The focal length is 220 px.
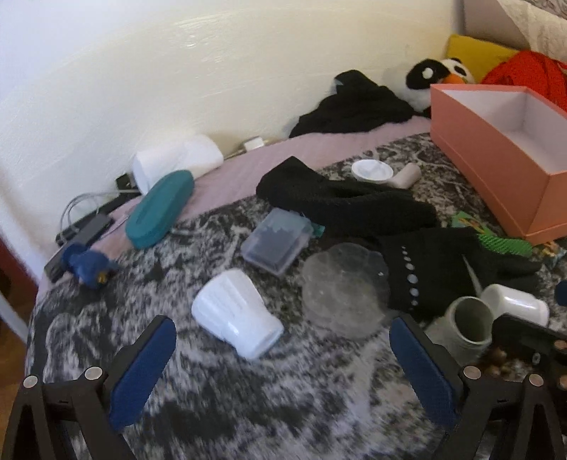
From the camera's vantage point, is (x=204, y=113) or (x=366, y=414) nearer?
(x=366, y=414)

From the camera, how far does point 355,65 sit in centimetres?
55.7

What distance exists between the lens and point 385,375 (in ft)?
0.529

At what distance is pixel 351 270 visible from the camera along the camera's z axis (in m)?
0.231

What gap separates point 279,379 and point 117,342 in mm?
184

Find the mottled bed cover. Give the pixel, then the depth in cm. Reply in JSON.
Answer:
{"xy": [319, 406], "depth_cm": 14.9}

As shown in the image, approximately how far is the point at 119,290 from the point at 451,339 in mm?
359

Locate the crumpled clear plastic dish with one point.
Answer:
[344, 287]

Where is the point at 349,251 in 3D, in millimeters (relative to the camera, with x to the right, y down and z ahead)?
(76, 16, 247)

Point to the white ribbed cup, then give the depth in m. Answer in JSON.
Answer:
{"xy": [235, 314], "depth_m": 0.165}

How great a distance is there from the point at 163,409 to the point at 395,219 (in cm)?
29.0

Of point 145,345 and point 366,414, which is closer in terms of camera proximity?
point 145,345

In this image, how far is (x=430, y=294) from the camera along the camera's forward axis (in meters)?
0.172

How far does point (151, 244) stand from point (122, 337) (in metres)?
0.144

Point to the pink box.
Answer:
(503,170)

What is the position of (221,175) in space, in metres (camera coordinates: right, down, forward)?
(-0.115, -0.122, 0.435)

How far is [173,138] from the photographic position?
0.457m

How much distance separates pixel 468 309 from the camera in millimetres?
137

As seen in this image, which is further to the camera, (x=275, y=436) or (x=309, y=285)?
(x=309, y=285)

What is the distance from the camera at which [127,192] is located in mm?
432

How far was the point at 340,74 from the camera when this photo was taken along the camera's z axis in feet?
1.805
